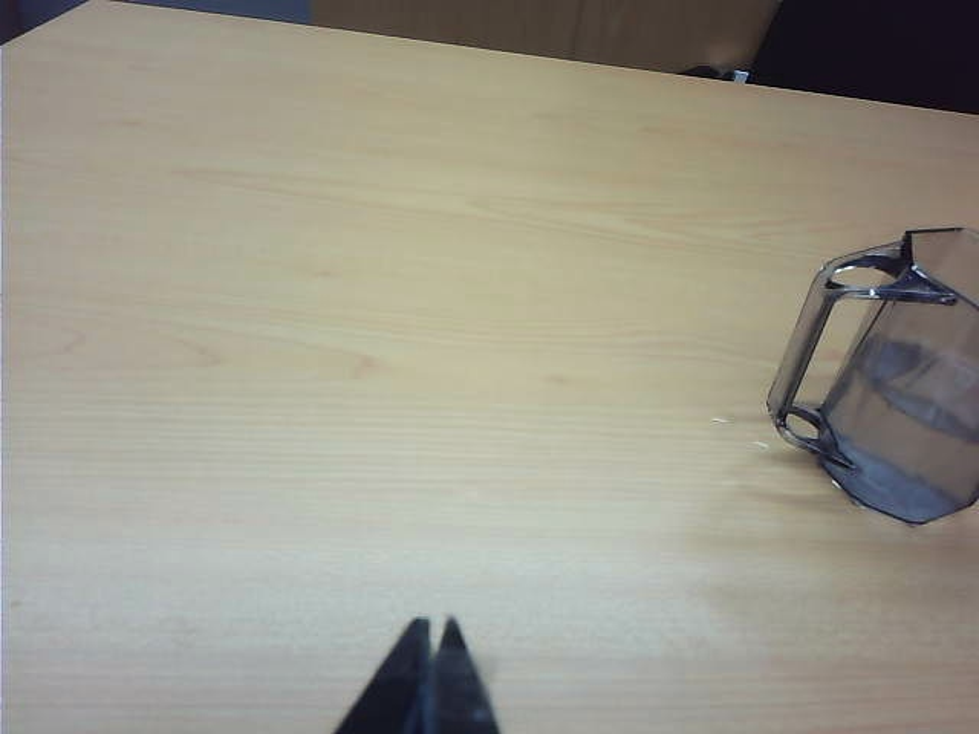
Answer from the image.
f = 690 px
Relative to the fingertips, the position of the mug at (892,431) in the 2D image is higher.
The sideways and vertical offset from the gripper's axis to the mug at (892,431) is 0.160 meters right and 0.075 meters down.
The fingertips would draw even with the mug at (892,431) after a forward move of 0.164 meters.
